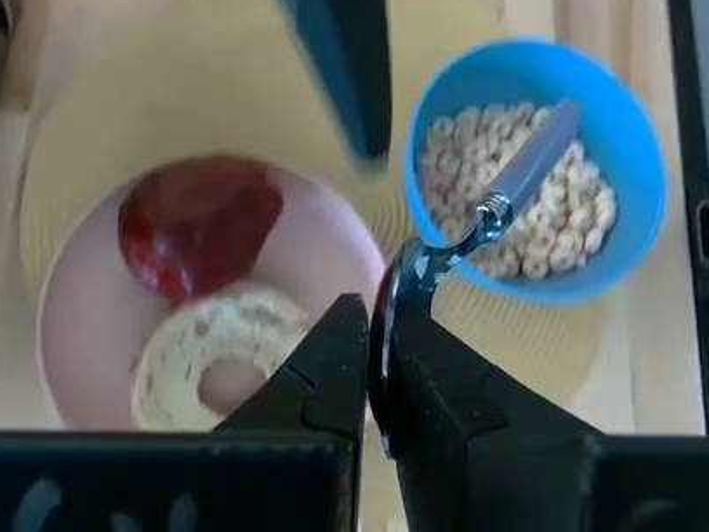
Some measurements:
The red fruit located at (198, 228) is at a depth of 273 millimeters.
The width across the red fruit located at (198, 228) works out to 88 millimeters.
